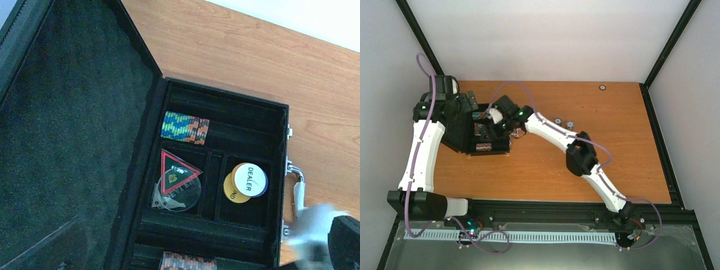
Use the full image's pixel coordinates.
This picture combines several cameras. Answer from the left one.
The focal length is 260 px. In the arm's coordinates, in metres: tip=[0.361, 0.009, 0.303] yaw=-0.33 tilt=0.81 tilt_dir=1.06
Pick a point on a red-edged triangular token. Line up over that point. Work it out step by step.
Red-edged triangular token: pixel (176, 174)
Spot straight below the gripper: (171, 234)
Error right in the picture ≈ 0.003 m
Error up in the picture ≈ 0.081 m
Picture right, in the arm's axes = (cos(yaw), sin(yaw)) = (cos(-0.33), sin(-0.33)) = (0.946, -0.324)
Picture up, in the arm's axes = (-sin(yaw), cos(yaw)) = (0.324, 0.946)
Move = error right * picture right + error up * picture up = 0.003 * (0.946, -0.324) + 0.081 * (0.324, 0.946) = (0.029, 0.076) m
New position = tip + move = (0.361, 0.009) + (0.029, 0.076) = (0.390, 0.085) m
Distance to move = sqrt(0.029^2 + 0.076^2) = 0.081 m
Lined up before moving (within 0.02 m)? 0.081 >= 0.02, so no
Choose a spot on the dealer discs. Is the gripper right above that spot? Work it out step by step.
Dealer discs: pixel (244, 180)
Spot straight below the gripper: (171, 234)
Error right in the picture ≈ 0.101 m
Error up in the picture ≈ 0.073 m
Picture right, in the arm's axes = (cos(yaw), sin(yaw)) = (cos(-0.33), sin(-0.33)) = (0.946, -0.324)
Picture up, in the arm's axes = (-sin(yaw), cos(yaw)) = (0.324, 0.946)
Move = error right * picture right + error up * picture up = 0.101 * (0.946, -0.324) + 0.073 * (0.324, 0.946) = (0.119, 0.036) m
New position = tip + move = (0.361, 0.009) + (0.119, 0.036) = (0.480, 0.045) m
Distance to move = sqrt(0.119^2 + 0.036^2) = 0.124 m
Lined up (within 0.02 m)? 0.124 >= 0.02, so no
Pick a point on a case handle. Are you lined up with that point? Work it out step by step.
Case handle: pixel (298, 190)
Spot straight below the gripper: (171, 234)
Error right in the picture ≈ 0.189 m
Error up in the picture ≈ 0.063 m
Picture right, in the arm's axes = (cos(yaw), sin(yaw)) = (cos(-0.33), sin(-0.33)) = (0.946, -0.324)
Picture up, in the arm's axes = (-sin(yaw), cos(yaw)) = (0.324, 0.946)
Move = error right * picture right + error up * picture up = 0.189 * (0.946, -0.324) + 0.063 * (0.324, 0.946) = (0.199, -0.002) m
New position = tip + move = (0.361, 0.009) + (0.199, -0.002) = (0.560, 0.007) m
Distance to move = sqrt(0.199^2 + (-0.002)^2) = 0.199 m
Lined up (within 0.02 m)? 0.199 >= 0.02, so no
